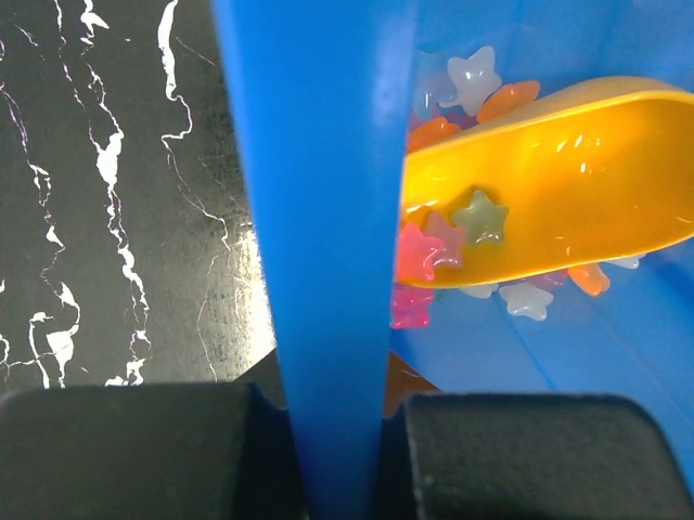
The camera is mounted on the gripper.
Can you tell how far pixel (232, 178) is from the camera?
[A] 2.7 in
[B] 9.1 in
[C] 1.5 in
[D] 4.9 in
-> [B]
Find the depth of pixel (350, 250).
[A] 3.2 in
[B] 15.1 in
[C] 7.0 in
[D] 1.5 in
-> [D]
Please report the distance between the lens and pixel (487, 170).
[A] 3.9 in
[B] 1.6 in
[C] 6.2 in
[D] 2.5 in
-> [C]
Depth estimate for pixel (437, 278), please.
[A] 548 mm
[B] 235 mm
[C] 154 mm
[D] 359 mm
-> [C]
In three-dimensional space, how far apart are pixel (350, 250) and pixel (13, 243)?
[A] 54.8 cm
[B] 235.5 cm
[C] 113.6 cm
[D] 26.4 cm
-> [D]
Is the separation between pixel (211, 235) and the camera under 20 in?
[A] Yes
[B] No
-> [A]
